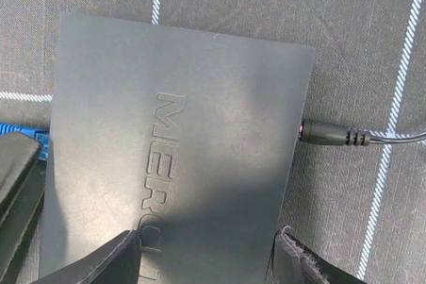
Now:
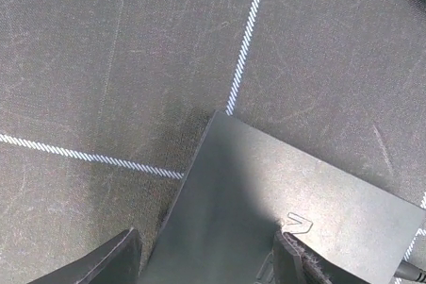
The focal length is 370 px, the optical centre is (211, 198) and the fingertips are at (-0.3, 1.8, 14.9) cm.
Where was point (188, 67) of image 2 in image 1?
out of view
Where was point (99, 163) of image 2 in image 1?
[47, 102]
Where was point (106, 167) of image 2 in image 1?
[54, 105]
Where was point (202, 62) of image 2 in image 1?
out of view
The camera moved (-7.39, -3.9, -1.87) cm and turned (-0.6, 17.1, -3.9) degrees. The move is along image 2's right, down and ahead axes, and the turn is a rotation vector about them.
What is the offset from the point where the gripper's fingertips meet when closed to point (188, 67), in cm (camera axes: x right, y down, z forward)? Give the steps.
In image 1: out of view, so can't triangulate
Depth by eye ≈ 16.0 cm
Right of the camera = (x - centre x) · depth / focal length = (188 - 211) · 16.0 / 370 = -1.0 cm
Down from the camera = (y - centre y) · depth / focal length = (67 - 198) · 16.0 / 370 = -5.7 cm
From the fingertips = (right, down, depth) - fingertips = (-1.0, -5.7, 16.0) - (-0.3, 1.8, 14.9) = (-0.7, -7.5, 1.1) cm
Would the fingertips close on that exact spot? no
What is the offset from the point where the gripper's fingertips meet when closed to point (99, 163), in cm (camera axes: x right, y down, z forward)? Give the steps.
In image 1: (47, 102)
Lens distortion: small
Without the rotation = (47, 102) rotated by (0.6, -17.1, 3.9) degrees = (-102, 60)
Shift in x = -102 - 99 = -201 px
Pixels from centre = -102 - 211 = -313 px
Depth = (focal length · move right - pixels from centre · move ahead) / shift = (370 · (-7.39) - (-313) · (-1.87)) / (-201) = (-2734.3 - 585.31) / (-201) = -3319.61 / (-201) = 16.5 cm
Right of the camera = (x - centre x) · depth / focal length = (99 - 211) · 16.5 / 370 = -5.0 cm
Down from the camera = (y - centre y) · depth / focal length = (163 - 198) · 16.5 / 370 = -1.6 cm
From the fingertips = (right, down, depth) - fingertips = (-5.0, -1.6, 16.5) - (-0.3, 1.8, 14.9) = (-4.7, -3.4, 1.6) cm
Would the fingertips close on that exact spot? no
